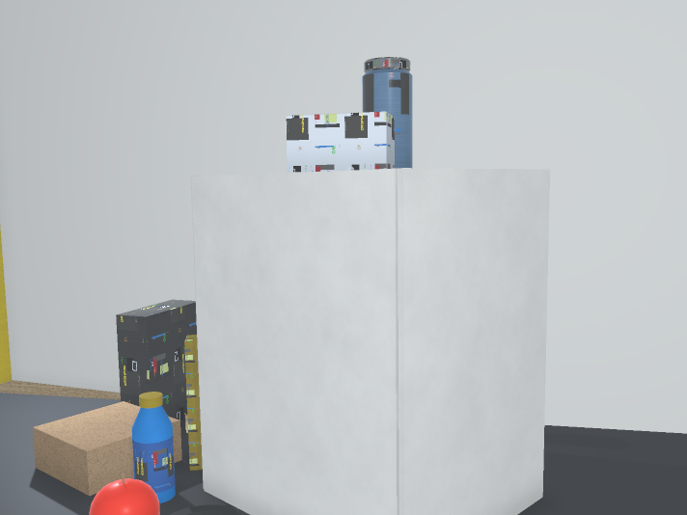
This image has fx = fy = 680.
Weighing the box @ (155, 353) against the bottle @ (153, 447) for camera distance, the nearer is the bottle.
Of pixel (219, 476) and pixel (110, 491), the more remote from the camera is pixel (219, 476).
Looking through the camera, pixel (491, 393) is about 78.5cm away.
